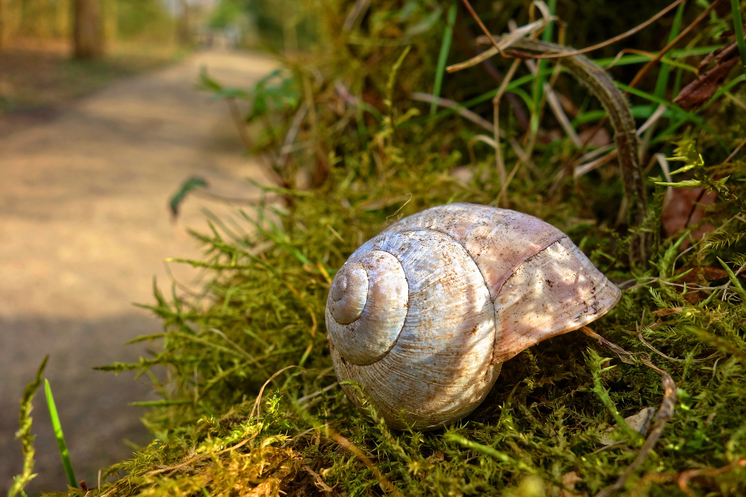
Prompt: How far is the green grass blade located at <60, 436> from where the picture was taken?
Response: 0.088m

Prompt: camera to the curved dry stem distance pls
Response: 0.096m

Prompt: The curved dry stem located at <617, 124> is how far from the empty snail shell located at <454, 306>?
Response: 0.047m

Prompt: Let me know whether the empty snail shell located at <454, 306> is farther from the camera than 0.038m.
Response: yes

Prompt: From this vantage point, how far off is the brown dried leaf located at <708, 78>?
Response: 0.095m

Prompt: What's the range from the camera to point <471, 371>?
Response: 0.078m

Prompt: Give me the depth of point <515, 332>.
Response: 0.080m

